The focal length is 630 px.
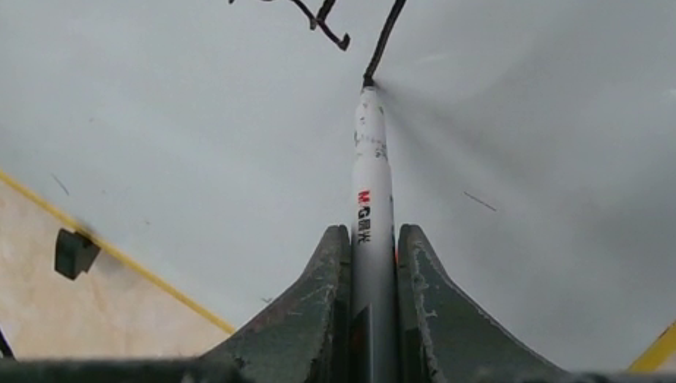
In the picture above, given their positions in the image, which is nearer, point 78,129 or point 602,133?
point 602,133

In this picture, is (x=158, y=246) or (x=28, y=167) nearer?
(x=158, y=246)

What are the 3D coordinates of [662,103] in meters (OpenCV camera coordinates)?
(0.075, -0.020, 0.139)

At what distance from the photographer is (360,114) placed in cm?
17.2

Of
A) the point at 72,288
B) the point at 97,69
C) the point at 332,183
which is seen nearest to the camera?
the point at 332,183

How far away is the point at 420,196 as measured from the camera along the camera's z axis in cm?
20.1

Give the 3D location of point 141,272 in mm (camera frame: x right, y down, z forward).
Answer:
(-105, 43, 356)

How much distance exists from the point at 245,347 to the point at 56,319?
35.4cm

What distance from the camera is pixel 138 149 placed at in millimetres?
279

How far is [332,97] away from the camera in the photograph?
19.6 centimetres

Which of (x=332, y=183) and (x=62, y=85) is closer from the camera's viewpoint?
(x=332, y=183)

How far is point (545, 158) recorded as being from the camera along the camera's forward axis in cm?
16.6

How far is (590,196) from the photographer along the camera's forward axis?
6.52 inches

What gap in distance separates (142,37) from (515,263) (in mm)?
151

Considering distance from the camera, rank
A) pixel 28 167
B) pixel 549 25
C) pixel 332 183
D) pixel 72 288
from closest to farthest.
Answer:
pixel 549 25 → pixel 332 183 → pixel 28 167 → pixel 72 288

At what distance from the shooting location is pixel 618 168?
0.156m

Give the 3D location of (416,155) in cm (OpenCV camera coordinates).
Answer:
(2.4, -1.1, 19.1)

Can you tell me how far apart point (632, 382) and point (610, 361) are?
18.6 cm

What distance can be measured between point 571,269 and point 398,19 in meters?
0.090

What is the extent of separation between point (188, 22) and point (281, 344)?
15.5 cm

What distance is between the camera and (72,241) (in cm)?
35.3

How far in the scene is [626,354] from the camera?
0.193 m

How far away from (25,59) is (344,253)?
0.224 m
